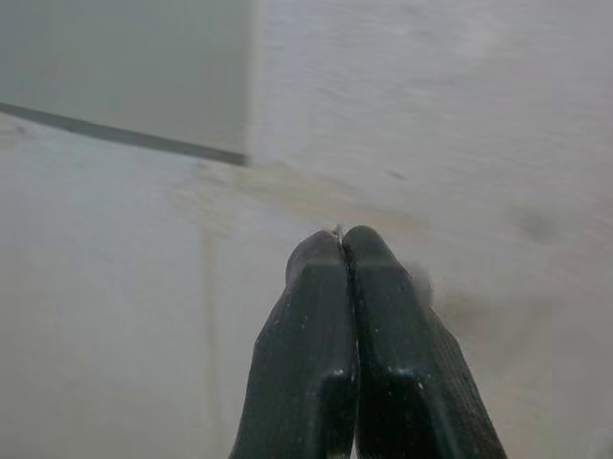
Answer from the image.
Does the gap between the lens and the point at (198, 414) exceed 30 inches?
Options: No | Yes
No
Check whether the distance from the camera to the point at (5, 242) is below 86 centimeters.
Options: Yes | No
Yes
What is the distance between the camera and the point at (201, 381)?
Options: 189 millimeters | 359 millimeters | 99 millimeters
359 millimeters
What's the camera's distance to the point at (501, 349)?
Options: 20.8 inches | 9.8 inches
9.8 inches
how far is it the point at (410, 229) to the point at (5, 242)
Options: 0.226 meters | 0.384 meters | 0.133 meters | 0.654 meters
0.384 meters
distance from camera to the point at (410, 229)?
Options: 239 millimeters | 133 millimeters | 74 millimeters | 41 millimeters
239 millimeters
